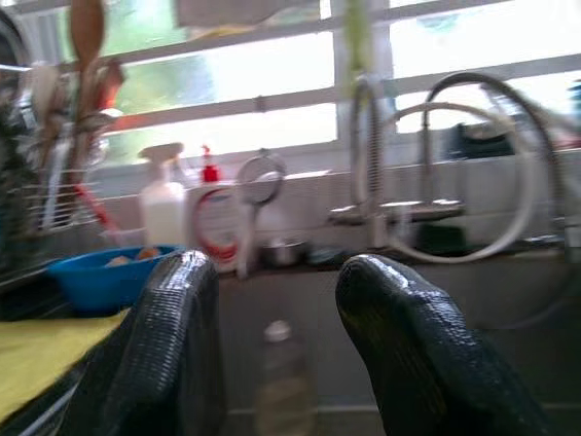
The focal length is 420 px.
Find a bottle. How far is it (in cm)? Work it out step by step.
Position in the image: (278, 387)
Endpoints: (260, 383), (311, 383)
Size in the image = 311 - 260 = 51 px
Physical size ≈ 7.0 cm
Depth = focal length × physical size / size in the image = 420 × 7.0 / 51 = 57.6 cm
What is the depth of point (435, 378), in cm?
6.0
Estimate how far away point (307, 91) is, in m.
0.628
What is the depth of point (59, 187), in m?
0.576
